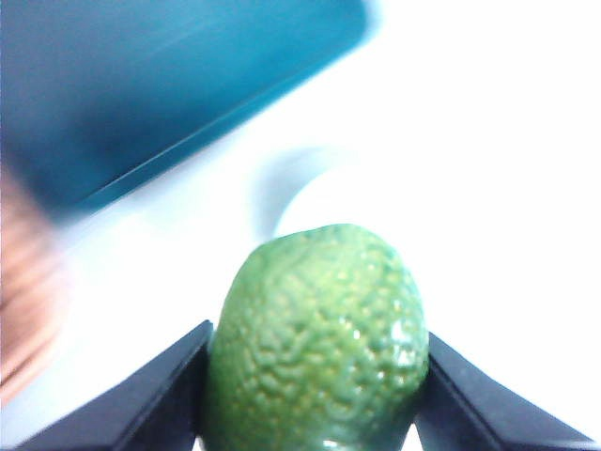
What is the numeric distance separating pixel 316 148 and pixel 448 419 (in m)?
0.252

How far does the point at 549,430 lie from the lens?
2.72 inches

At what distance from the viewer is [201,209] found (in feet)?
0.944

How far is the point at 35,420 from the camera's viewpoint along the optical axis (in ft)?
0.830

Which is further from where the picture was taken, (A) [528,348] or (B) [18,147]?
(A) [528,348]

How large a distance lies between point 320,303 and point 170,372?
0.036 metres

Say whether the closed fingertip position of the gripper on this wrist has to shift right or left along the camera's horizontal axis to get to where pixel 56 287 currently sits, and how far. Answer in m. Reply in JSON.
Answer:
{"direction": "left", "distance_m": 0.124}

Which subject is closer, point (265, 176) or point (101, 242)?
point (101, 242)

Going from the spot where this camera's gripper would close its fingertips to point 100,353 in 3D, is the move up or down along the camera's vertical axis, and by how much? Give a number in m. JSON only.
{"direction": "down", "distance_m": 0.050}

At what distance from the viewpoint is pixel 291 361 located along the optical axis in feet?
0.259

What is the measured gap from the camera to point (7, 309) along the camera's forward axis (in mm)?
207

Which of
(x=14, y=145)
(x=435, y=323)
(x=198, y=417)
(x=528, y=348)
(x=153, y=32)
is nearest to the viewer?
(x=198, y=417)

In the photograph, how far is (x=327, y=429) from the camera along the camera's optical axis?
77 mm

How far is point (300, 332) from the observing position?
0.263 ft

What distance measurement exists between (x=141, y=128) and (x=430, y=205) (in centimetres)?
22.5

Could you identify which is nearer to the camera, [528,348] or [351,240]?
[351,240]

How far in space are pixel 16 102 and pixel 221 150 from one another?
12.1 centimetres

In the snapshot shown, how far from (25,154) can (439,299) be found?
1.010ft

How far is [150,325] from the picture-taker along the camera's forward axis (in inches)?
10.86

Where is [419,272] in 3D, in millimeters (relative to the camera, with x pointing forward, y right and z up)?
(344, 90, -37)

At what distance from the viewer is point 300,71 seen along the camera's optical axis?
312mm

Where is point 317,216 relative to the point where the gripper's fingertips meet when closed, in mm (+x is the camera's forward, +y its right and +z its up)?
(193, 7, 36)

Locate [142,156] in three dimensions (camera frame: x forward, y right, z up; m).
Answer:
(0.274, -0.106, 0.044)

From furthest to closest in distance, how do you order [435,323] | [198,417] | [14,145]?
[435,323] > [14,145] > [198,417]

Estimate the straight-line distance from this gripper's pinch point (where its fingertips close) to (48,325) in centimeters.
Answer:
15.0

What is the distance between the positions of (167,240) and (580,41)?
417 millimetres

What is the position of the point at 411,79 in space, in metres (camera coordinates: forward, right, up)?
(0.344, 0.084, 0.118)
